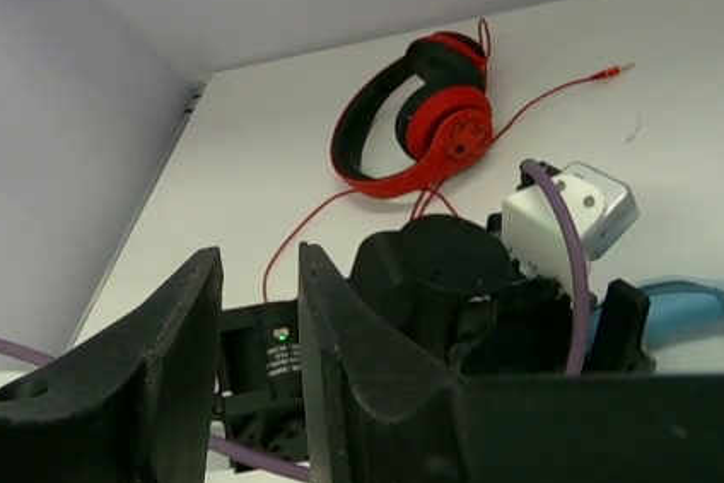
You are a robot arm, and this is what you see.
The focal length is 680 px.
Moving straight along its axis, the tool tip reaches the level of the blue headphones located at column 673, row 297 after 13 centimeters.
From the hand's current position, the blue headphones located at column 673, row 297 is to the right.
